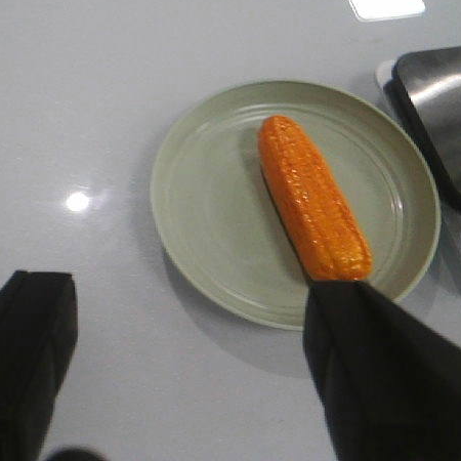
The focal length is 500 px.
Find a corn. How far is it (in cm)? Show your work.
Pixel: (325, 235)
Edge pixels: (280, 215), (338, 187)
Size in pixels = √((338 − 280)² + (215 − 187)²) = 64 px
Physical size ≈ 4.2 cm
Distance from the camera = focal length × physical size ÷ size in pixels = 500 × 4.2 ÷ 64 = 32.8 cm
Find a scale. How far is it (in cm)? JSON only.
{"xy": [455, 97], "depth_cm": 37.9}
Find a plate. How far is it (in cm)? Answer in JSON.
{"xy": [220, 231], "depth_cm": 35.1}
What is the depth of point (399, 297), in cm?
30.7
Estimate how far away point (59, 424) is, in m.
0.295
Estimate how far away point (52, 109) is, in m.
0.409
